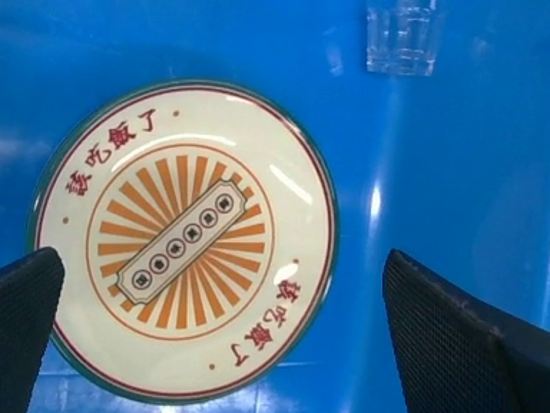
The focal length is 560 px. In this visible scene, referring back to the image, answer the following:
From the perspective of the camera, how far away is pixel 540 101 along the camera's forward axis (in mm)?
348

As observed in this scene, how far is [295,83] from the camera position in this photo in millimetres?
399

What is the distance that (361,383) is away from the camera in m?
0.46

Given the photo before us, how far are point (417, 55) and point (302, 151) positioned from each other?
124 mm

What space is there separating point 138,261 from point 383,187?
8.04 inches

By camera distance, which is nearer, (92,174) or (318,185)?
(92,174)

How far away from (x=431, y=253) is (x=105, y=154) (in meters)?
0.24

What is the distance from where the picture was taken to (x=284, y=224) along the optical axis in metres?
0.38

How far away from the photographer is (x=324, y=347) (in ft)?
1.44

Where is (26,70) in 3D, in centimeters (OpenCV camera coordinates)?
(-14.4, -7.8, 31.5)

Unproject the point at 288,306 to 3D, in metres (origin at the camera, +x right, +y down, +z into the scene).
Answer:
(0.009, 0.067, 0.384)

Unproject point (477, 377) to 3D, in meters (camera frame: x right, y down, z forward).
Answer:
(0.031, 0.027, 0.090)

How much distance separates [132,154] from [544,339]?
272mm

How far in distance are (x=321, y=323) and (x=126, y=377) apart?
0.529 feet

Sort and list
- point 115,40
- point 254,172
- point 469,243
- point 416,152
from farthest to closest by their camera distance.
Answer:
point 416,152
point 469,243
point 254,172
point 115,40

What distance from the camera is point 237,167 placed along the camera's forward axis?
360 millimetres

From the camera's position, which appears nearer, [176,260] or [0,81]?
[0,81]

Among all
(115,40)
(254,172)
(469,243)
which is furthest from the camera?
(469,243)

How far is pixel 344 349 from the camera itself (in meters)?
0.45

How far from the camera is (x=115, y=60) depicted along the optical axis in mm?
338

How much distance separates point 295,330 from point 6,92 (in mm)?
235

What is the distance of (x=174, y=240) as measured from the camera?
0.35 metres

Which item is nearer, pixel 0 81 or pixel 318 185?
pixel 0 81
